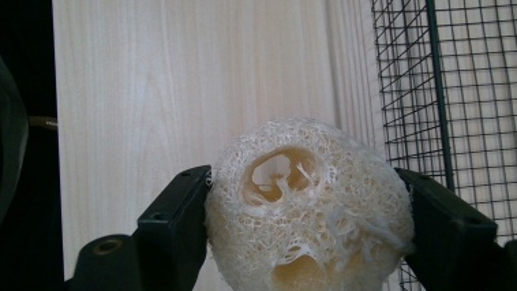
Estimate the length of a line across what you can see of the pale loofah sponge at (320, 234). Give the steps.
Actual size: about 5.6 cm
Edge pixels: (220, 163), (384, 279)
Size in pixels = sqrt((384 - 220)^2 + (279 - 163)^2) = 201 px
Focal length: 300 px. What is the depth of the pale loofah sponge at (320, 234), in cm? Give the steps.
Depth = focal length * actual size / size in pixels = 300 * 5.6 / 201 = 8.4 cm
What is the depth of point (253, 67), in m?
0.229
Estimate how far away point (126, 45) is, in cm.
22.7
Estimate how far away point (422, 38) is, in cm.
23.5
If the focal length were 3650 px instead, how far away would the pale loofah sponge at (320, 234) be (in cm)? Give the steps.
Depth = focal length * actual size / size in pixels = 3650 * 5.6 / 201 = 101.7 cm
